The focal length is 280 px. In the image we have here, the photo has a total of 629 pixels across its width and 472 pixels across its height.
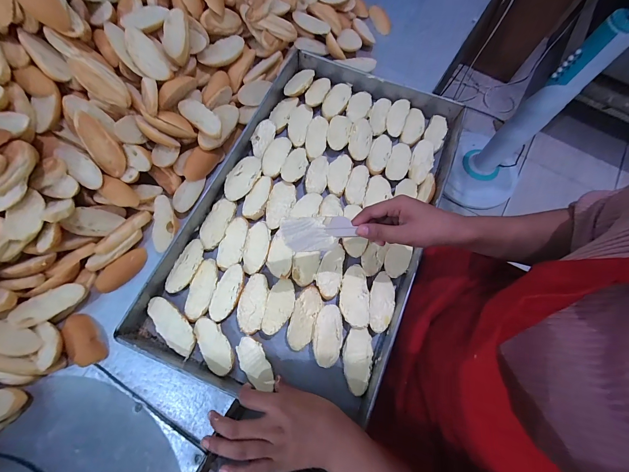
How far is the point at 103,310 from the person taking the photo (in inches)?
17.40

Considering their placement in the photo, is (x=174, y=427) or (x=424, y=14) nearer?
(x=174, y=427)

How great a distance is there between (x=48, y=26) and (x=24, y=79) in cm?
8.8

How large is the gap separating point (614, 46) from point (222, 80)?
98.4 centimetres

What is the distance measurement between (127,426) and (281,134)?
52.9cm

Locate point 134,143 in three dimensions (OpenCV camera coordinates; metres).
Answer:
(-0.298, -0.154, 0.461)

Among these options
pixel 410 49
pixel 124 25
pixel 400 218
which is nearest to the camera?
pixel 400 218

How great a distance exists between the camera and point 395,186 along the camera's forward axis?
0.508 m

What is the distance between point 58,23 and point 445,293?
72.9cm

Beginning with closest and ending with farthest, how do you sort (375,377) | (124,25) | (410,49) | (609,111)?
(375,377)
(124,25)
(410,49)
(609,111)

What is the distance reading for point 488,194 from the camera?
3.972 feet

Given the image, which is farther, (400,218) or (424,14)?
(424,14)

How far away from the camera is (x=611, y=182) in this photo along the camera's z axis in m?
1.363

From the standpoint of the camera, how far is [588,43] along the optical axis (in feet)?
2.428

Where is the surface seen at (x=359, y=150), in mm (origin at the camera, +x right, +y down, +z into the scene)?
(86, -164, 531)

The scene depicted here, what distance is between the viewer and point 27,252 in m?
0.414

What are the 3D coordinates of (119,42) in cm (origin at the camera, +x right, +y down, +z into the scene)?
(-32.4, -32.1, 46.0)

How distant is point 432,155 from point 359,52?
306mm

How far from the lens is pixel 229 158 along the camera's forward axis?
0.495 metres

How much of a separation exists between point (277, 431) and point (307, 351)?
0.427 feet

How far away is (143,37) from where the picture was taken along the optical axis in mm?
454

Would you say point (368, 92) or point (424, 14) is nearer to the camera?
point (368, 92)

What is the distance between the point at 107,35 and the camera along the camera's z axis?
45.8 cm
